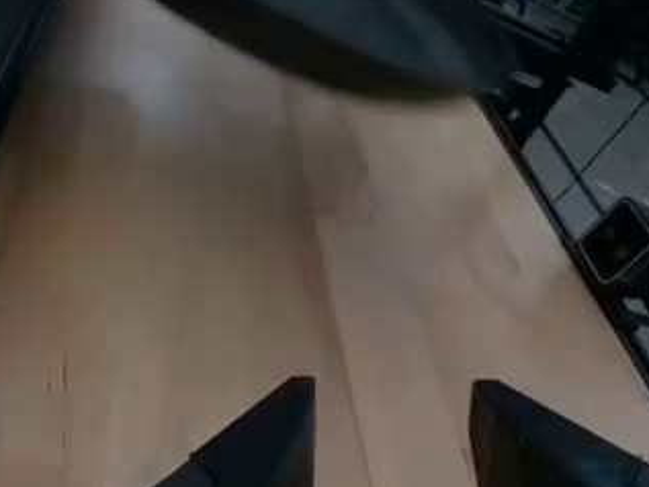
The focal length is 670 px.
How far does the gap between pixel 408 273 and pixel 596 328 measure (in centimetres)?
13.2

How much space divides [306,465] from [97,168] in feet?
0.78

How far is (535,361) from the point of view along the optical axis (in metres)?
0.34

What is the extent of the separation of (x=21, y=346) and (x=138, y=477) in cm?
5.8

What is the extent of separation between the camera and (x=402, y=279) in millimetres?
341

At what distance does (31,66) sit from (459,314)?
247 millimetres

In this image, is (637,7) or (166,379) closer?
(166,379)

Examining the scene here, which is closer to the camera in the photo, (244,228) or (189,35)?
(244,228)

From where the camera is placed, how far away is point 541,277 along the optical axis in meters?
0.41

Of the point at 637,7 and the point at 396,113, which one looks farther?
the point at 637,7

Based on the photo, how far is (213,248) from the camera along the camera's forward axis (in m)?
0.29

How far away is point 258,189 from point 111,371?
147 mm

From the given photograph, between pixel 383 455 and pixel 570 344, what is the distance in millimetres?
167

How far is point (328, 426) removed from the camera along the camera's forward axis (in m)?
0.24

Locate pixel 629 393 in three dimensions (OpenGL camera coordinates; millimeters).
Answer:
(169, -83, -356)

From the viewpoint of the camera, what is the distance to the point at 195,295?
26.6 centimetres

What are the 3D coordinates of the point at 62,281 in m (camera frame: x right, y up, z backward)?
(-0.095, -0.014, -0.242)

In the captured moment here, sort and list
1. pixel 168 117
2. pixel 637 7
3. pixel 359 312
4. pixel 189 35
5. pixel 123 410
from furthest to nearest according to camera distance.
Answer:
pixel 637 7, pixel 189 35, pixel 168 117, pixel 359 312, pixel 123 410

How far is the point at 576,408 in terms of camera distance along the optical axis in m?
0.32

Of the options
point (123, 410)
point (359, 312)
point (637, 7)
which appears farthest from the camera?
point (637, 7)

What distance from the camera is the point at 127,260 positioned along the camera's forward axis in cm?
26.5

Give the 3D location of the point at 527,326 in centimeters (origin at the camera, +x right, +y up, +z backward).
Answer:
(11.2, -4.6, -36.1)

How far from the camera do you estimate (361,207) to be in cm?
37.7
